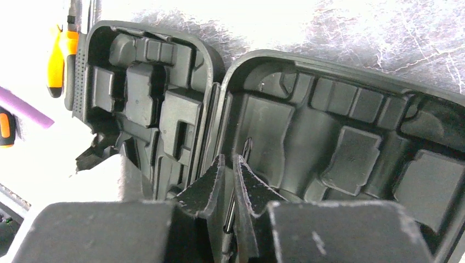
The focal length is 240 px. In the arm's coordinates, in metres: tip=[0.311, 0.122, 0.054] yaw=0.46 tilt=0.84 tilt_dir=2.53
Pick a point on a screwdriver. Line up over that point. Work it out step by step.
Screwdriver: at (248, 147)
Spot straight below the gripper: (256, 145)
Gap right in the image ≈ 0.006 m (measured parallel to the ground, though from here the point appears left of the landing spot)
Gap up in the image ≈ 0.006 m
Image right, in the arm's axes = (cos(yaw), sin(yaw)) = (cos(0.46), sin(0.46)) = (0.896, 0.444)
Image up, in the arm's axes = (-sin(yaw), cos(yaw)) = (-0.444, 0.896)
Move = gap right × image right + gap up × image up = 0.006 × (0.896, 0.444) + 0.006 × (-0.444, 0.896) = (0.003, 0.008) m
Target = tip + move = (0.311, 0.122) + (0.003, 0.008) = (0.314, 0.130) m
Length of the move = √(0.003² + 0.008²) = 0.009 m
Lined up to begin with (within 0.02 m)? 0.009 < 0.02, so yes
